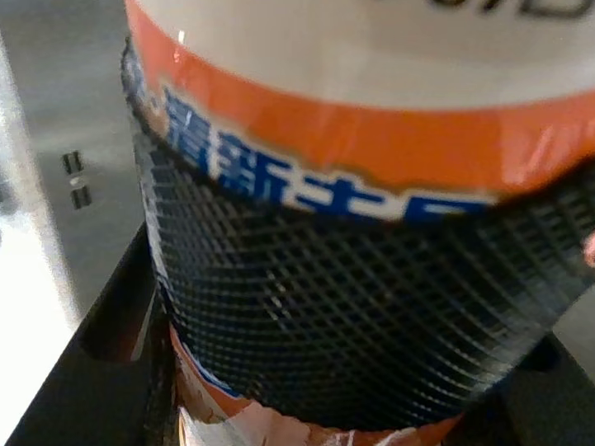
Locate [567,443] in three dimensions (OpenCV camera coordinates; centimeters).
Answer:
(3.8, 3.1, 7.9)

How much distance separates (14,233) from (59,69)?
150mm

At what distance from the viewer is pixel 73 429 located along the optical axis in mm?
73

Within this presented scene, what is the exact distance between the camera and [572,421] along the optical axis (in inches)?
3.25

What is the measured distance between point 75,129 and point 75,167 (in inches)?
1.22

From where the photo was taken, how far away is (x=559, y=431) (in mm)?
81

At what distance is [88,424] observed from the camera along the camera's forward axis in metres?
0.074

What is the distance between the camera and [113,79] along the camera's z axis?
16.87 inches

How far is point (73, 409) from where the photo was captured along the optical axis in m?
0.076

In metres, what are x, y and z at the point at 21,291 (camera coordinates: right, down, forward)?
(-0.269, 0.067, 0.500)

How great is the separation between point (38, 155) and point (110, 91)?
0.079m

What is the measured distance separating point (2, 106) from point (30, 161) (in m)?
0.046

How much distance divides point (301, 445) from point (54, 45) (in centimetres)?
38.8

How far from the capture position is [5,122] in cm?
37.2

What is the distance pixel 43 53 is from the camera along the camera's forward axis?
37.9 centimetres

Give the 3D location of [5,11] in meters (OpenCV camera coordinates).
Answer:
(-0.200, -0.145, 0.351)

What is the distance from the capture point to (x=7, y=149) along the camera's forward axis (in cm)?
38.2
